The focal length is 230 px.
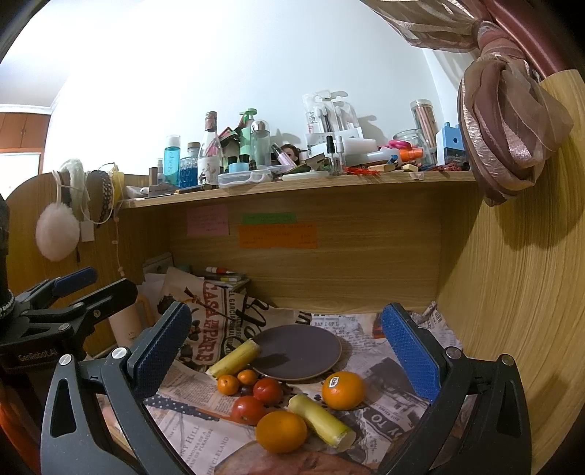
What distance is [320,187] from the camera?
0.31 meters

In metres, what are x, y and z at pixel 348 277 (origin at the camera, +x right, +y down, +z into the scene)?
(0.153, 0.087, 0.535)

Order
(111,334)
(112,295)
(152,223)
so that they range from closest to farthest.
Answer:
(112,295)
(111,334)
(152,223)

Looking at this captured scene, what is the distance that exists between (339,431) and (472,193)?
416 mm

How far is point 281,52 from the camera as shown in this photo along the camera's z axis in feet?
1.60

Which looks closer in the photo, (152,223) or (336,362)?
(336,362)

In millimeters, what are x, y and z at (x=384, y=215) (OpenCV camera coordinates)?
(228, -61, 487)

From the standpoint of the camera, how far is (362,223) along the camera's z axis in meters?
0.50

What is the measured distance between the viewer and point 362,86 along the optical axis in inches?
18.01

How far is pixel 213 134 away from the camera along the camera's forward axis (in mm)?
399

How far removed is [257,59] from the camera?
1.672 ft

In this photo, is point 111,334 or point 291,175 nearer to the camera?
point 291,175

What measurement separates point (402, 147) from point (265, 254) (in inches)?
16.16

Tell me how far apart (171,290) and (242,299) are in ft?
0.61

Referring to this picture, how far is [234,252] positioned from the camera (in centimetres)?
60.7

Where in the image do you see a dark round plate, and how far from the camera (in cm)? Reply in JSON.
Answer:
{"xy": [307, 347], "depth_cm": 44.0}

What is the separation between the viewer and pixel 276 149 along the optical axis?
449 mm

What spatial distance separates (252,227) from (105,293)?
480 mm
